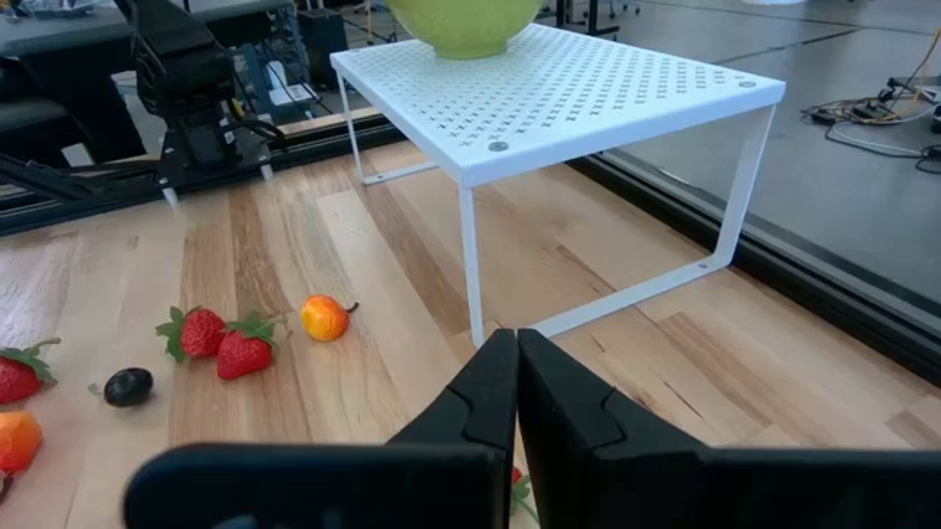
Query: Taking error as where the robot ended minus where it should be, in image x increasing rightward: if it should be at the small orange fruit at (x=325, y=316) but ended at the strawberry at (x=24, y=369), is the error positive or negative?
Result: Negative.
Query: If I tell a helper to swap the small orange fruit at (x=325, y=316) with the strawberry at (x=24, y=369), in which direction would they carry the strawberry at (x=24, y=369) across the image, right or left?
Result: Right.
